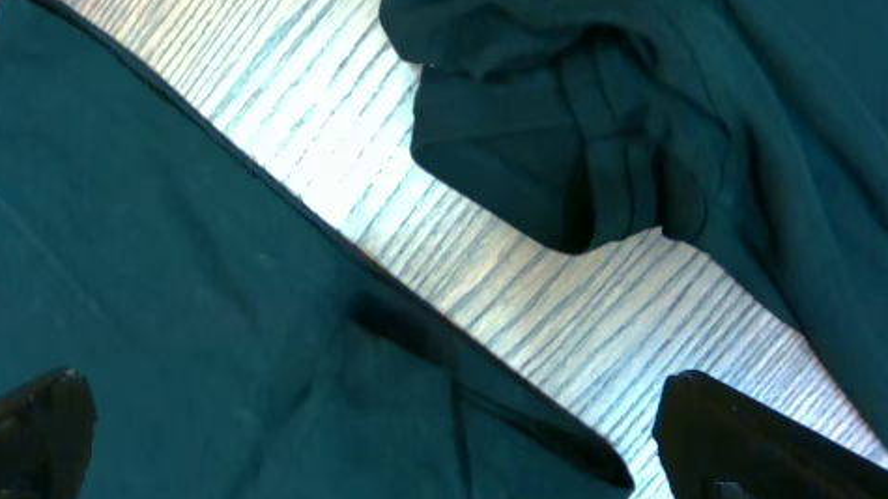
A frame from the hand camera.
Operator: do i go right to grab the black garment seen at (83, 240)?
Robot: nope
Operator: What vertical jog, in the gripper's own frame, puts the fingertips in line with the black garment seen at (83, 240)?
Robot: Move the gripper 62 mm down.
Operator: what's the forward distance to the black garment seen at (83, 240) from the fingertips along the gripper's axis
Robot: Something like 155 mm.
